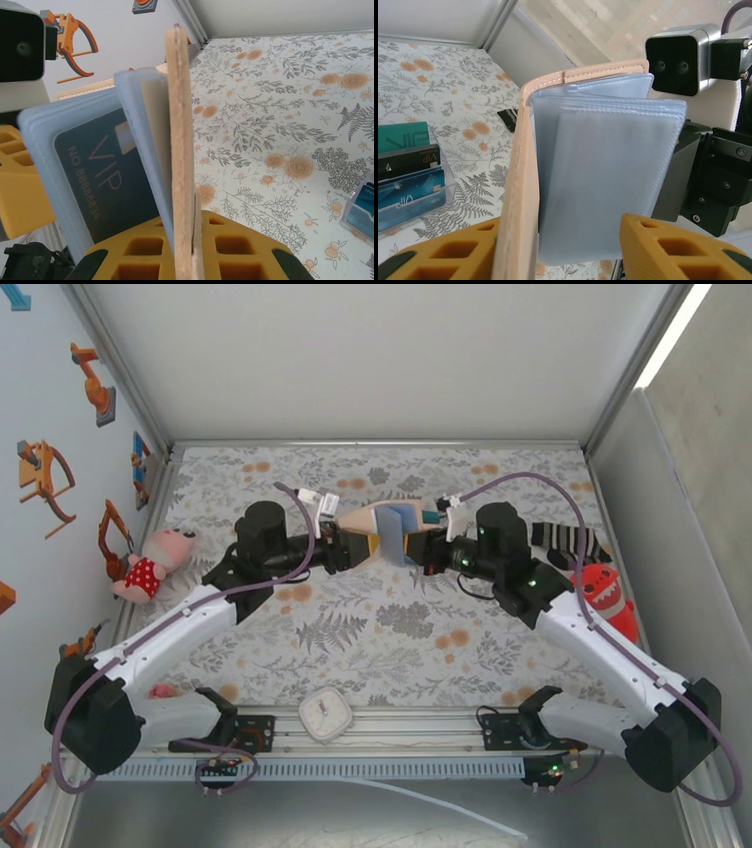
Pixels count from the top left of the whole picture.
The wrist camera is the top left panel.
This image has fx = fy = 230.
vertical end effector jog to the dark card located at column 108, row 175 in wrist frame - Up by 23 mm.
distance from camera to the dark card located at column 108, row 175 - 83 mm.
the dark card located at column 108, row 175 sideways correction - Left by 29 mm.
